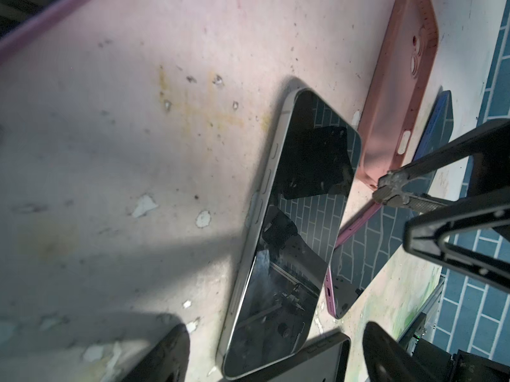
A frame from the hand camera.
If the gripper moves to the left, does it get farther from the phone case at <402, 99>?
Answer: Yep
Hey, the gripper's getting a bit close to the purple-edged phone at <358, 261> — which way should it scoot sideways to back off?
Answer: Left
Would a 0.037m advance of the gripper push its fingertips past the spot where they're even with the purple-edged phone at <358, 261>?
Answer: Nope
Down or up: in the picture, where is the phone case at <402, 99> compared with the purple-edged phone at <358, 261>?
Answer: Up
